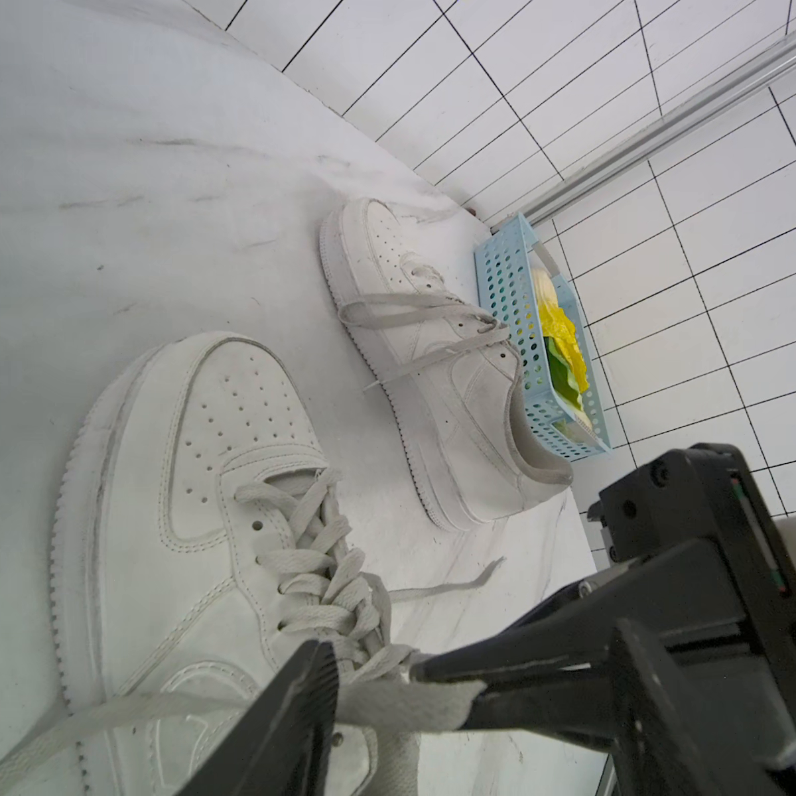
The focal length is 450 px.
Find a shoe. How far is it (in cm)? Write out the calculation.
Pixel: (440, 355)
Opposite edges: (368, 199), (509, 515)
Apparent size = √((509 − 368)² + (515 − 199)²) = 346 px
Real size ≈ 25.6 cm
Depth = focal length × real size ÷ apparent size = 450 × 25.6 ÷ 346 = 33.3 cm
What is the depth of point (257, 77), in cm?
36.8
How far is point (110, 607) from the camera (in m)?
0.156
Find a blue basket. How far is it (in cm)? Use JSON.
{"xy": [507, 288], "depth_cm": 56.5}
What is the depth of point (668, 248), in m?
0.659
